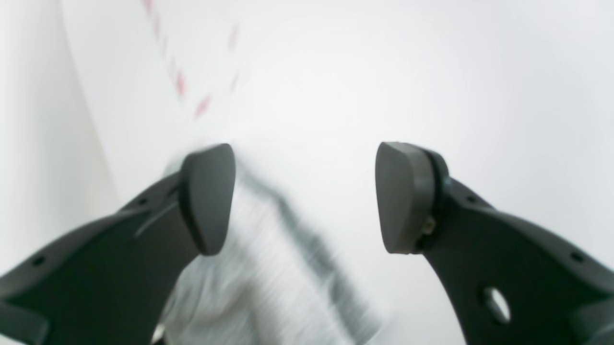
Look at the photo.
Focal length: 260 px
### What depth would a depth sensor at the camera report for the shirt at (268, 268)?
about 240 mm

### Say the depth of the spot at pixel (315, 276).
about 224 mm

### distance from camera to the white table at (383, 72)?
about 192 mm

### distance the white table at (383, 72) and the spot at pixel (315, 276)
about 174 mm

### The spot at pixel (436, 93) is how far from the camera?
about 180 mm

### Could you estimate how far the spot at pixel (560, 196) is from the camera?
about 162 mm

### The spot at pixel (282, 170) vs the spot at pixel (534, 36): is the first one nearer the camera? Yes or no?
no

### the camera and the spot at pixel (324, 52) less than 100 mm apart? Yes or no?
no

